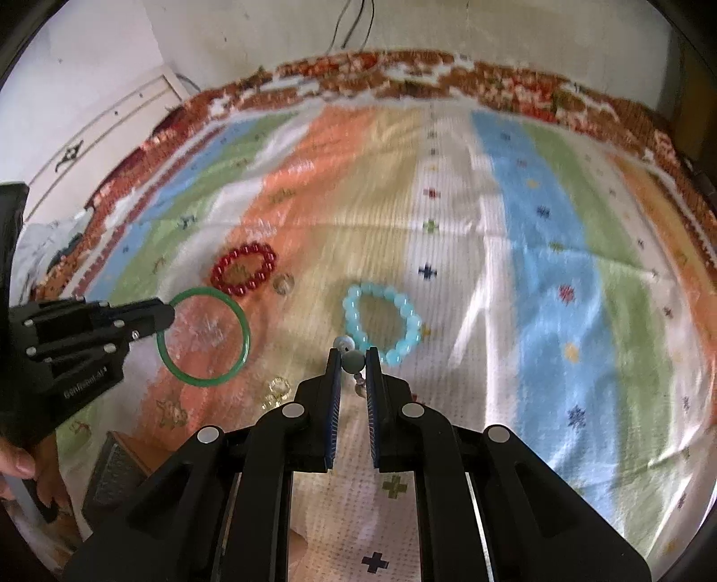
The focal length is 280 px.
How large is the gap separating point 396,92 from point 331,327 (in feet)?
2.06

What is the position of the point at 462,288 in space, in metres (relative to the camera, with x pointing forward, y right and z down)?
(0.226, 0.090, -0.004)

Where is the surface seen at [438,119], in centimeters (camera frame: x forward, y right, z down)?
(43.4, 15.5, -33.3)

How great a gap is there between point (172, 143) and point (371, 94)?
1.957ft

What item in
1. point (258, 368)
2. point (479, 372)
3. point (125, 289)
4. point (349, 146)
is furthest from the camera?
point (349, 146)

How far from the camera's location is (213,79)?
790 mm

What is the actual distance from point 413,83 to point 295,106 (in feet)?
1.03

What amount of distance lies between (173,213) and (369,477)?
45.3 cm

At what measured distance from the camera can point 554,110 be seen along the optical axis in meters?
0.46

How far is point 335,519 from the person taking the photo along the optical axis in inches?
5.30

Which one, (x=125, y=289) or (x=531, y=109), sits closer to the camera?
(x=125, y=289)

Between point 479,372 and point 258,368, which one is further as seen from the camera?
point 258,368

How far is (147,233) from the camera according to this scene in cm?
35.2

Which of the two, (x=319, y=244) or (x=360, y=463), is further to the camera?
(x=319, y=244)

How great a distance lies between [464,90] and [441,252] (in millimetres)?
597

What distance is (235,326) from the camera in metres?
0.23

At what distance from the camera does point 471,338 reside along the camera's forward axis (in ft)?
0.66

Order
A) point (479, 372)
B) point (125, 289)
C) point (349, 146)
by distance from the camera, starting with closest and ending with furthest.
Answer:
1. point (479, 372)
2. point (125, 289)
3. point (349, 146)

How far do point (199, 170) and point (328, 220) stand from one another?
357 mm

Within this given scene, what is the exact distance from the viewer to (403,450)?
0.07m

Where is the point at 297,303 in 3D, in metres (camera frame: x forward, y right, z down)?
(0.241, -0.053, 0.009)

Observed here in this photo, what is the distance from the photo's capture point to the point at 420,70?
0.59 m

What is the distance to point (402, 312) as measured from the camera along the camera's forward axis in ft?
0.72
